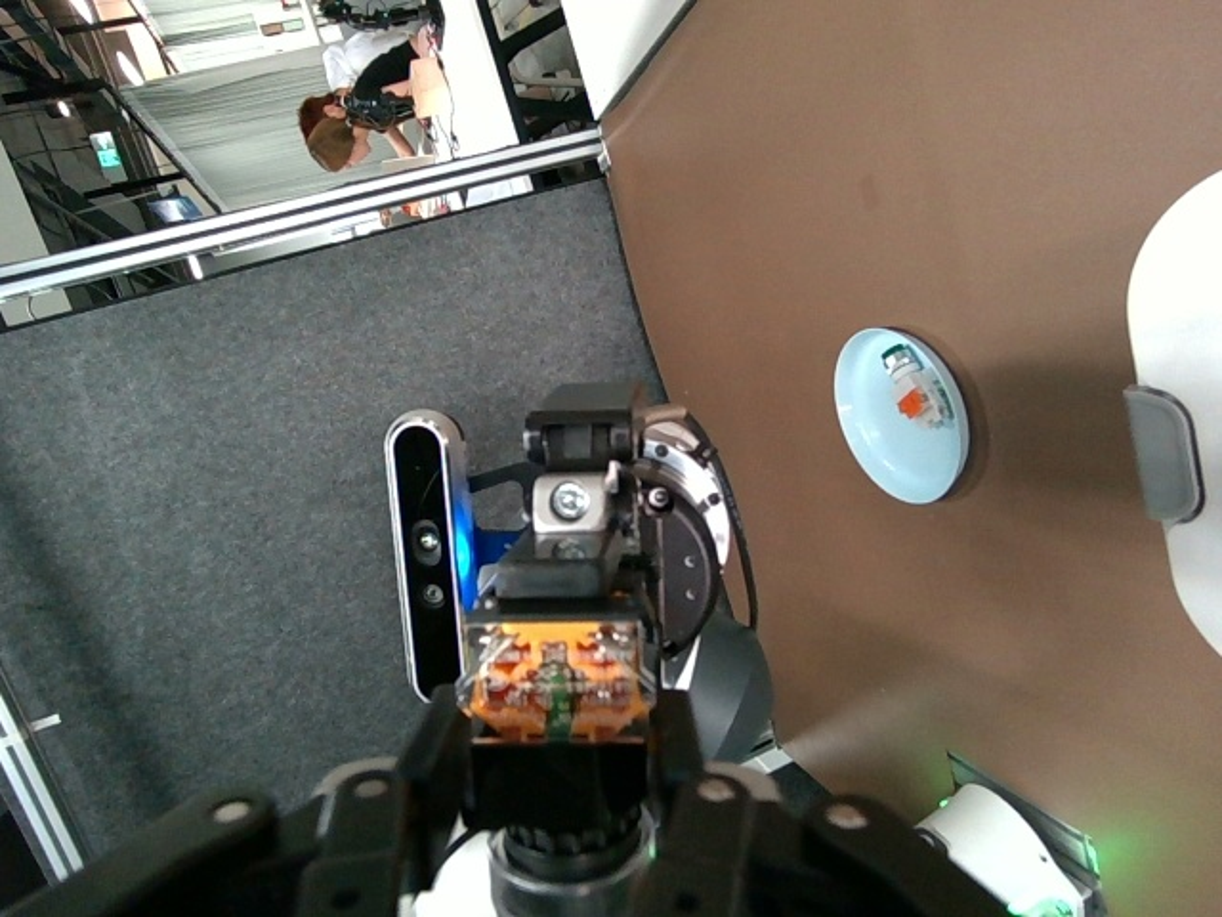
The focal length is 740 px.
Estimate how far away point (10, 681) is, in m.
1.179
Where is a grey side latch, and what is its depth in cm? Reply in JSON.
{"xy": [1159, 453], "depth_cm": 33.7}
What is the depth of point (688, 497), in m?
0.371
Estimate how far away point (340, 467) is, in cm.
127.7
